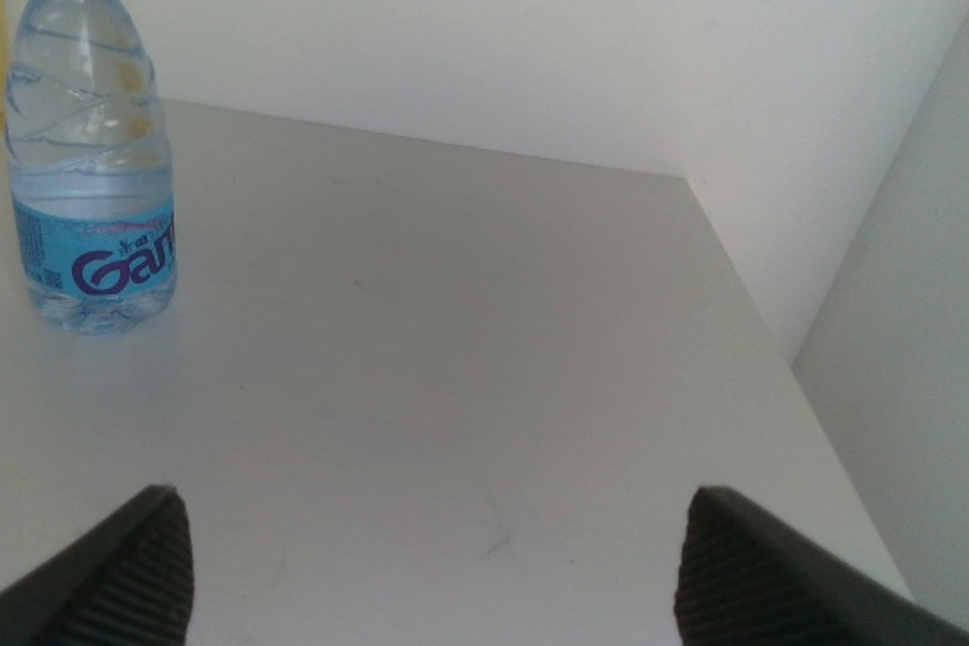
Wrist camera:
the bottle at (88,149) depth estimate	32 centimetres
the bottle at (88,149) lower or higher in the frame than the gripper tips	higher
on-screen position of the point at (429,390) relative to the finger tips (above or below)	above
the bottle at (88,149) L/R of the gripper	left
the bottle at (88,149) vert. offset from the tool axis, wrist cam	up by 3 centimetres
